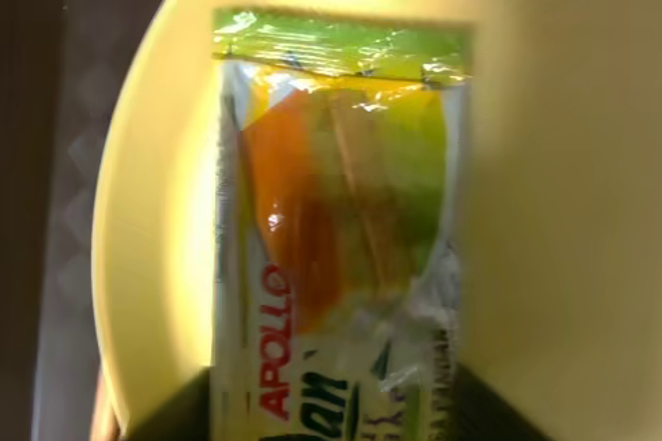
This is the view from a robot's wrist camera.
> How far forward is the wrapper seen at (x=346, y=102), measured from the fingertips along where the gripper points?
7 millimetres
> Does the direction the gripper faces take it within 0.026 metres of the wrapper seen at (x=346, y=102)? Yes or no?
No
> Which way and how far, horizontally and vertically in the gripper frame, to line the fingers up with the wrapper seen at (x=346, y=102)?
Right 4 millimetres, up 62 millimetres
